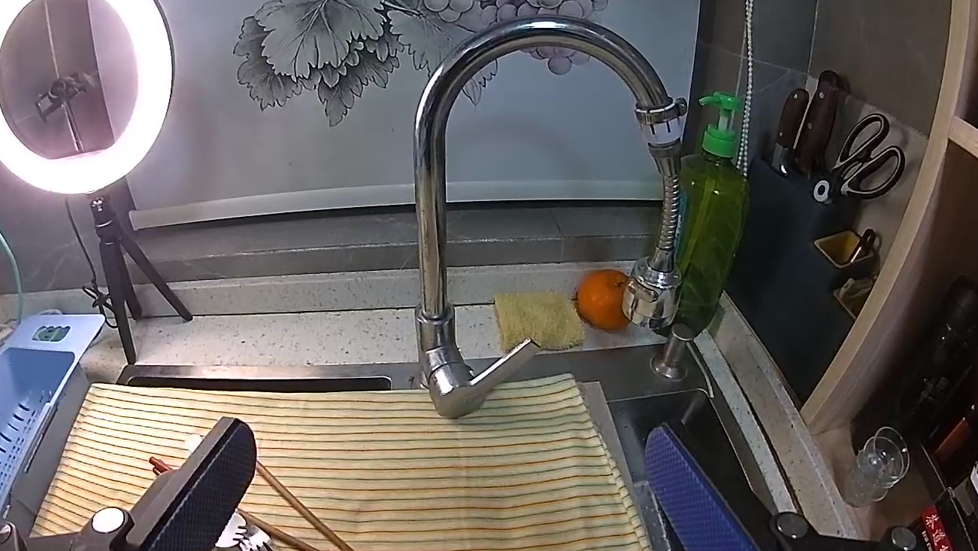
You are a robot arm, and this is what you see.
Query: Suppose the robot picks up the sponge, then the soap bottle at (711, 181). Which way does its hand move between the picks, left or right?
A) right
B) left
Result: A) right
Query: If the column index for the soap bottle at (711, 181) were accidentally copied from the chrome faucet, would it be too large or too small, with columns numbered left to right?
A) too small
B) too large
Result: A) too small
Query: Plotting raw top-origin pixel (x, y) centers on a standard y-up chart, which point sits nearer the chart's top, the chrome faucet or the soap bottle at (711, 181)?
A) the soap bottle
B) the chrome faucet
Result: B) the chrome faucet
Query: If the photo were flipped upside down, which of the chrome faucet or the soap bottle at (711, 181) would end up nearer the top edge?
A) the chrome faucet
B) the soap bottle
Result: A) the chrome faucet
